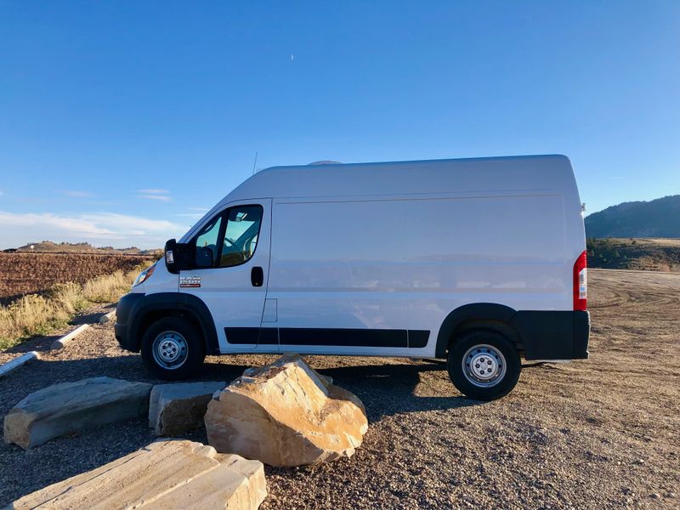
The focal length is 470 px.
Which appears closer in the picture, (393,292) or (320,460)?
(320,460)

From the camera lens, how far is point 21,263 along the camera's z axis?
118ft

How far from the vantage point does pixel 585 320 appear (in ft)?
17.1

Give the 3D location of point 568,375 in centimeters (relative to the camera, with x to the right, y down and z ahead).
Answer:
(333, 176, 683)

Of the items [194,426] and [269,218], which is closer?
[194,426]

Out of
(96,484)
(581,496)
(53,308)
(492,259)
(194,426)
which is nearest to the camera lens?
(96,484)

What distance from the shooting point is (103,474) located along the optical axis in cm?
297

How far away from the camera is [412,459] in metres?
3.95

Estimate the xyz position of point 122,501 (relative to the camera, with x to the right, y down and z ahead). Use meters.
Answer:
(-1.25, 1.41, 2.69)

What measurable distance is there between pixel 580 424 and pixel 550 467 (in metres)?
1.20

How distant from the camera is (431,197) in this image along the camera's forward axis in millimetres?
5574

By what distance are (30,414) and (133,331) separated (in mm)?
1922

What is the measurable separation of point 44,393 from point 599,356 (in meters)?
8.33

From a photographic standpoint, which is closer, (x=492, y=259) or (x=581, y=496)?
(x=581, y=496)

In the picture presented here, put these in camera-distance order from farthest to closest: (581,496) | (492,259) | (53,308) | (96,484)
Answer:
(53,308) > (492,259) > (581,496) > (96,484)

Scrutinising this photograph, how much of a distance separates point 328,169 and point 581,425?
3.97 meters

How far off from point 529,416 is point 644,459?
3.70 ft

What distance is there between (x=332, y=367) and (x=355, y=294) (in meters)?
1.99

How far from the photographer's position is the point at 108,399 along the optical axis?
15.5 ft

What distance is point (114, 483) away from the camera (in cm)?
288

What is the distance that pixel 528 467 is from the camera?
12.5 feet

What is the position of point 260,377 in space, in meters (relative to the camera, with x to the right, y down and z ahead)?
(-0.70, 1.08, 4.11)

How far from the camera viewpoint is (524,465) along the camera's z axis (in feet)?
12.6
